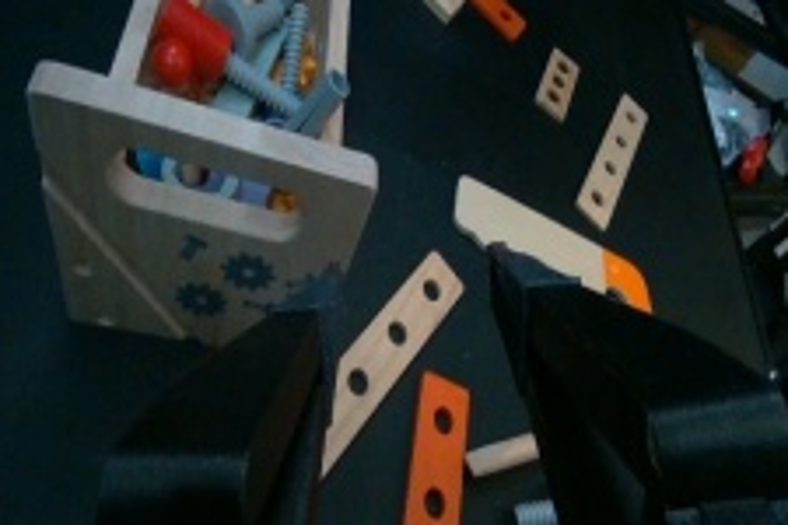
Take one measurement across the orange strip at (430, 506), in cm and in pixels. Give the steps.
Real span ≈ 3.1 cm
Opposite edges: (408, 503), (460, 510)
Span in the image = √((460 - 408)² + (510 - 503)²) = 52 px
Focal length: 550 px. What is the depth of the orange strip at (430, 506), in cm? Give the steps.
Depth = focal length · real span / span in the image = 550 · 3.1 / 52 = 32.8 cm
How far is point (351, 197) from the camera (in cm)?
22.7
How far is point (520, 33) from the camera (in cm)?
54.9
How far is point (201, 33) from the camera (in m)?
0.286
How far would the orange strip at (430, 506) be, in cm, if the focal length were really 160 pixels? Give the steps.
Depth = focal length · real span / span in the image = 160 · 3.1 / 52 = 9.5 cm
